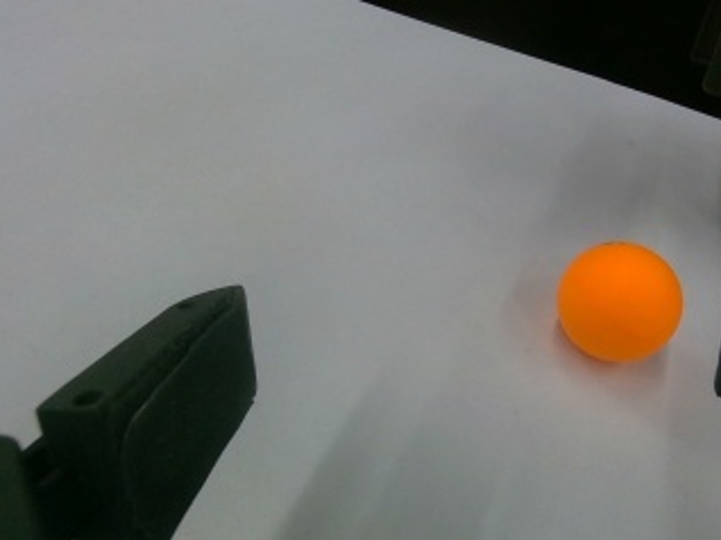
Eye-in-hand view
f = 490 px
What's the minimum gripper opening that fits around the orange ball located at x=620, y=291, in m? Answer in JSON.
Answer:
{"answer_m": 0.037}
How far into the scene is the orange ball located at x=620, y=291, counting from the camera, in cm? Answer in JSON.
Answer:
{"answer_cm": 15.2}
